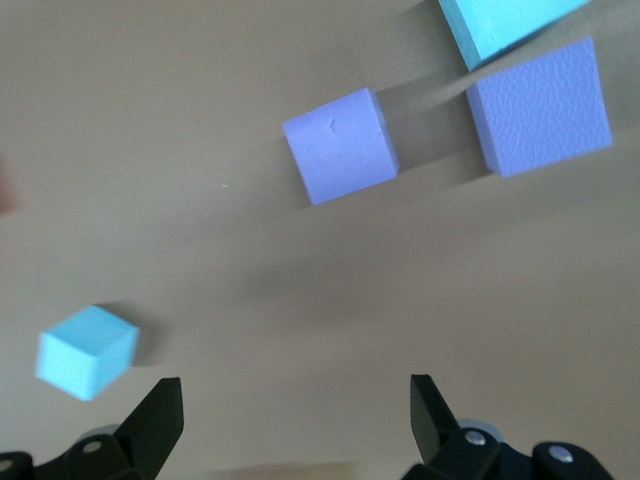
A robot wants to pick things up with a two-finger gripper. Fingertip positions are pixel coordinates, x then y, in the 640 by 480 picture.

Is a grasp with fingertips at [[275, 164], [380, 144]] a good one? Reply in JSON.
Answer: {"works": false, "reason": "finger_hits_object"}

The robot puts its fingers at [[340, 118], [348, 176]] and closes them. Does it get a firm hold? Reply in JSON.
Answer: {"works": false, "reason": "too_narrow"}

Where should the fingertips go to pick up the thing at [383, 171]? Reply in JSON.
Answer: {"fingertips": [[325, 88], [371, 200]]}

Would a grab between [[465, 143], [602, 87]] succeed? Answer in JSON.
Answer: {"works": true}

